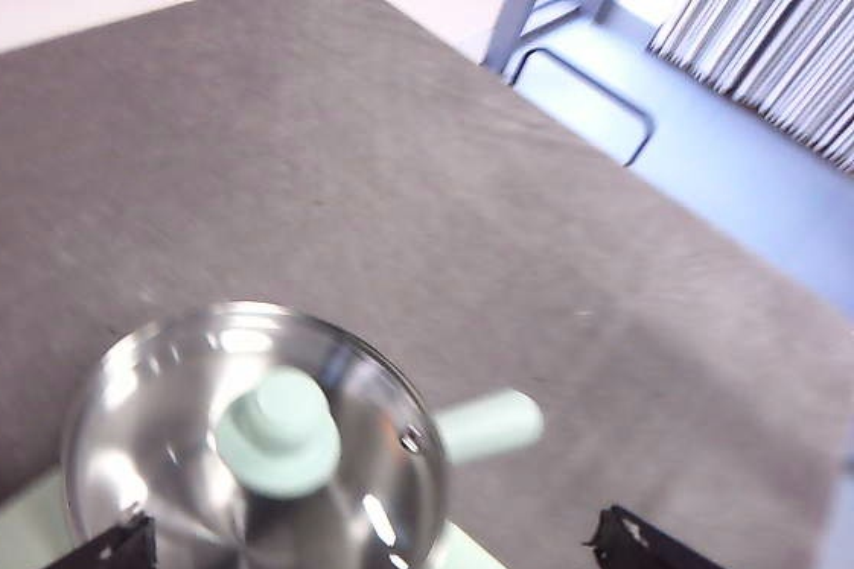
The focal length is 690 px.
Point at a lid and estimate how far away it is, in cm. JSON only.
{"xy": [280, 434], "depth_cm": 25.5}
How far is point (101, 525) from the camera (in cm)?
25.5
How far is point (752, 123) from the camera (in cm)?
289.6
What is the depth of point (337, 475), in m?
0.30
